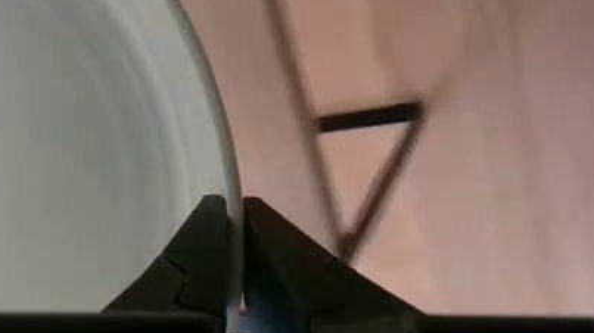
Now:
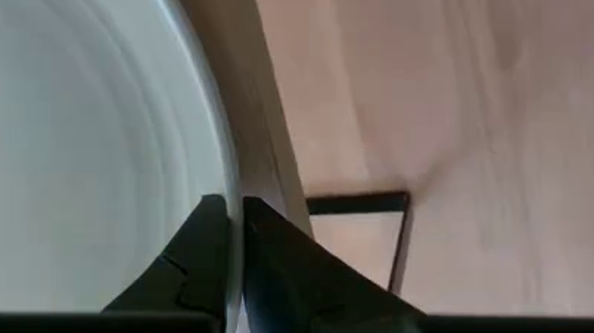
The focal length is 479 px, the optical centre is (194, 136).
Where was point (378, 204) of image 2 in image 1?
[390, 116]
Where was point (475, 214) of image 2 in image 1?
[478, 123]
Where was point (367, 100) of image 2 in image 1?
[382, 24]
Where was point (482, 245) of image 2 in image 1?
[485, 152]
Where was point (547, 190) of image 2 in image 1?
[542, 97]
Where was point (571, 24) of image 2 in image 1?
out of view
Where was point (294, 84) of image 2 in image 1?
[318, 14]
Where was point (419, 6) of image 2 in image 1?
out of view
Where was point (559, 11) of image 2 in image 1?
out of view
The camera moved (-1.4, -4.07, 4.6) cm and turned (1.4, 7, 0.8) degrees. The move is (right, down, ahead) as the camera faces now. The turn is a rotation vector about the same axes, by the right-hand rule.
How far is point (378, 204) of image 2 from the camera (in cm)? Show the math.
In image 1: (390, 116)
Lens distortion: small
Corrected for the turn = (390, 116) rotated by (-1.4, -7, -0.8) degrees = (324, 126)
Parallax in y = 126 - 204 = -78 px
Pixels from centre = 126 - 136 = -10 px
Depth = (focal length × move down - pixels from centre × move ahead) / parallax = (479 × (-4.07) - (-10) × 4.6) / (-78) = (-1949.53 - (-46)) / (-78) = -1903.53 / (-78) = 24.4 cm
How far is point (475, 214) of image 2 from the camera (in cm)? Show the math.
In image 1: (478, 123)
Lens distortion: small
Corrected for the turn = (478, 123) rotated by (-1.4, -7, -0.8) degrees = (404, 132)
Parallax in y = 132 - 214 = -82 px
Pixels from centre = 132 - 136 = -4 px
Depth = (focal length × move down - pixels from centre × move ahead) / parallax = (479 × (-4.07) - (-4) × 4.6) / (-82) = (-1949.53 - (-18.4)) / (-82) = -1931.13 / (-82) = 23.6 cm
